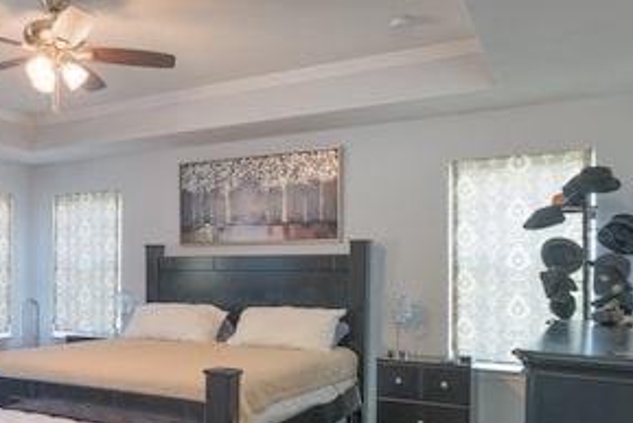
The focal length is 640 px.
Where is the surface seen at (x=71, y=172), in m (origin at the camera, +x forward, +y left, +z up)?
(6.36, 2.53, 0.42)

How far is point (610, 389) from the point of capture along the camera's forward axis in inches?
69.0

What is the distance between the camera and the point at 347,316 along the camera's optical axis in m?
5.08

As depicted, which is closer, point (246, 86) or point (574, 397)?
point (574, 397)

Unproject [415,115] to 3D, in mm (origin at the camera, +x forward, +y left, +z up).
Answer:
(5042, -657, 667)

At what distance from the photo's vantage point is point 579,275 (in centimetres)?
476

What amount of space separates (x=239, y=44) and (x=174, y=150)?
74.3 inches

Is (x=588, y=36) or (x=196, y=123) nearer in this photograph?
(x=588, y=36)

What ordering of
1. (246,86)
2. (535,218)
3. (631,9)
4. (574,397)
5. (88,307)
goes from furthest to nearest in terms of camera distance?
(88,307) → (246,86) → (535,218) → (631,9) → (574,397)

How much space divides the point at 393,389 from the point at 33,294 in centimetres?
395

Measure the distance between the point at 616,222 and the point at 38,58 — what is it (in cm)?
305

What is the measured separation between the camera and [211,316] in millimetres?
5180

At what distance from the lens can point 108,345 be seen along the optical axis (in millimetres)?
4616

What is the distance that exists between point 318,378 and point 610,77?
2486mm

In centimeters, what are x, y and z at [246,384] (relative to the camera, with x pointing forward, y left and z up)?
(327, 37, -90)

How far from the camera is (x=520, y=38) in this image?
365 centimetres

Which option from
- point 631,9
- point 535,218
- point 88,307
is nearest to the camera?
point 631,9

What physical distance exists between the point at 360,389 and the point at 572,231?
5.99 feet

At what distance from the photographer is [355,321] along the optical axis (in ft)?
16.6

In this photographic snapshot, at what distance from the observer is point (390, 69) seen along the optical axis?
4.70 metres

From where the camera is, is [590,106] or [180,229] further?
[180,229]

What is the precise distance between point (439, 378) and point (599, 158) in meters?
1.76

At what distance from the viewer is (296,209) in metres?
5.44
